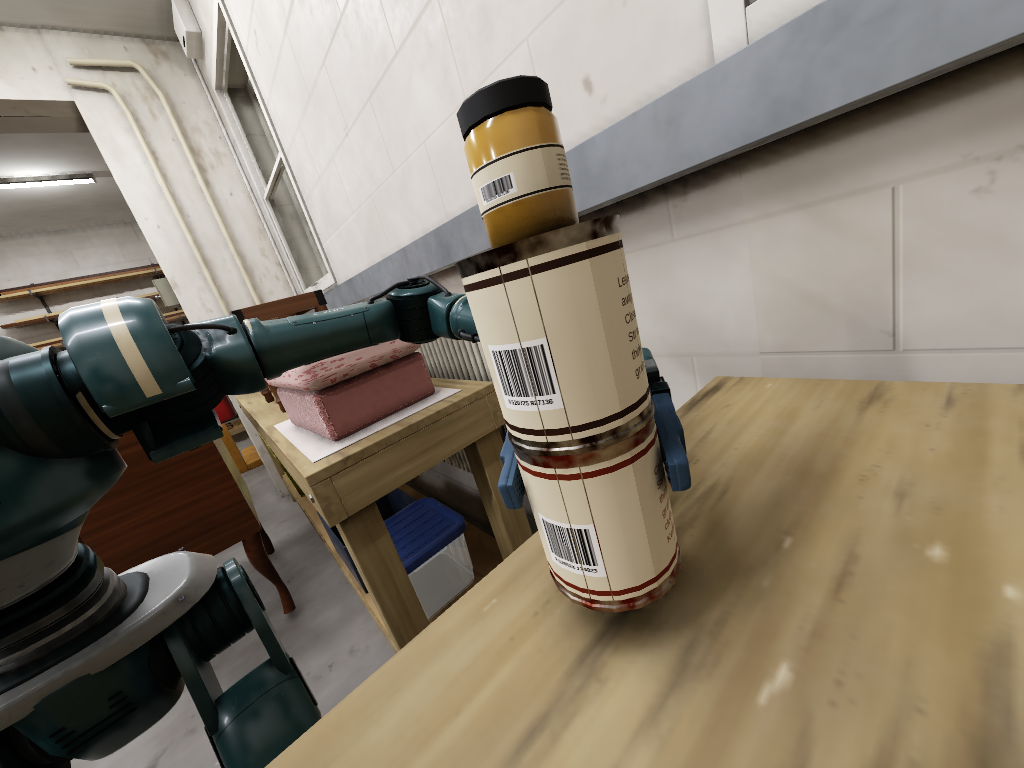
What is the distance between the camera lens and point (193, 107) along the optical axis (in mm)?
2486

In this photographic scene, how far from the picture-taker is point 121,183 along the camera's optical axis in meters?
2.299

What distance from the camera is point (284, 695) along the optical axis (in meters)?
0.532

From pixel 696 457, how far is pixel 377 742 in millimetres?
353

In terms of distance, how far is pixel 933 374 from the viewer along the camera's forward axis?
0.498 m

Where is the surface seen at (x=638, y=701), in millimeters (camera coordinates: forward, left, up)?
(209, -69, -173)

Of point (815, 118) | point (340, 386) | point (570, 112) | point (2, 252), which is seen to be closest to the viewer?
point (815, 118)

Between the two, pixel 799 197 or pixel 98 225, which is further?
pixel 98 225

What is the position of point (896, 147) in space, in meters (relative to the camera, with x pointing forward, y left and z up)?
(0.447, -0.448, 0.276)

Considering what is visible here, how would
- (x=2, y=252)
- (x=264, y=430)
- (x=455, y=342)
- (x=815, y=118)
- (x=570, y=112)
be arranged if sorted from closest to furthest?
(x=815, y=118) < (x=570, y=112) < (x=455, y=342) < (x=264, y=430) < (x=2, y=252)

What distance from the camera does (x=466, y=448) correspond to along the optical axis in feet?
3.600

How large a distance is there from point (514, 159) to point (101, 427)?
0.488 meters

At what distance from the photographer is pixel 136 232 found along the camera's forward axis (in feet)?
16.183

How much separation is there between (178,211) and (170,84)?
793 millimetres

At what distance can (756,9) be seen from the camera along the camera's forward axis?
1.568 feet

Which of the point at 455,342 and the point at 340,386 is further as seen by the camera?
the point at 455,342

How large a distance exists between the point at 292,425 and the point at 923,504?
1382 mm

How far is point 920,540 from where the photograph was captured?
0.249 meters

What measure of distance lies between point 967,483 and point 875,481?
5.0 cm

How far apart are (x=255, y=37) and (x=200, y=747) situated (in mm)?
2645

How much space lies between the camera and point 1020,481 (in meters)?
0.269

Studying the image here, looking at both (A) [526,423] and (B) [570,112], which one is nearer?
(A) [526,423]

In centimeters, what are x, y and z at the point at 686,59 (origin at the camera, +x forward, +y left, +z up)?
(56.1, -25.5, 47.5)
